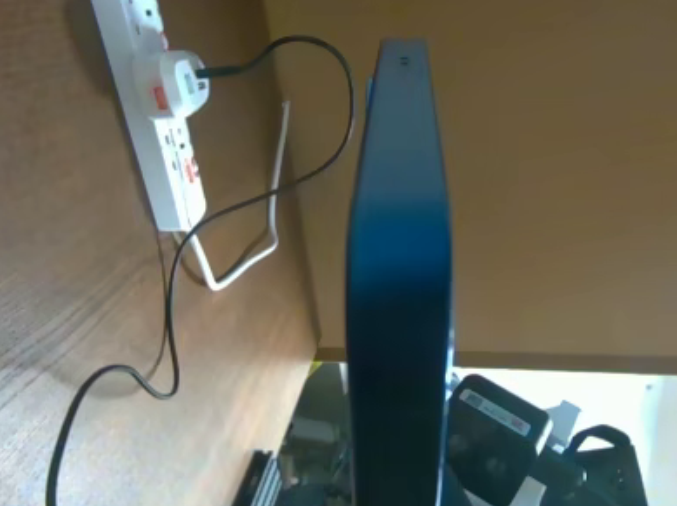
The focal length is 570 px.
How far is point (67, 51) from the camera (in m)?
0.40
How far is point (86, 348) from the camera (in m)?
0.41
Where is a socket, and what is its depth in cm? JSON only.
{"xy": [176, 150], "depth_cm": 49.1}
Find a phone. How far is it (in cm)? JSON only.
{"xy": [399, 237], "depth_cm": 5.6}
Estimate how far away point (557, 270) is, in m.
0.90
